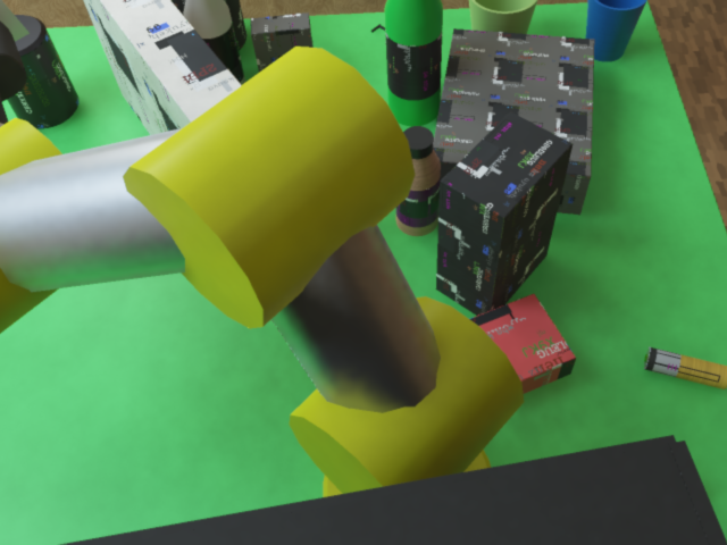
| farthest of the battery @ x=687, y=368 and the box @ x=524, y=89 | The box. |
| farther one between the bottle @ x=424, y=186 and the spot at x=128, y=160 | The bottle @ x=424, y=186. |
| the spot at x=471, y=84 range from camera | 84.7 cm. |
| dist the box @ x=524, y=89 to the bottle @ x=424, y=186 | 18.5 cm. |
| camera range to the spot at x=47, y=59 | 87.1 cm. |
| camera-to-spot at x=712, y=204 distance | 81.5 cm. |
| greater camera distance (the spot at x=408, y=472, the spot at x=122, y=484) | The spot at x=122, y=484. |
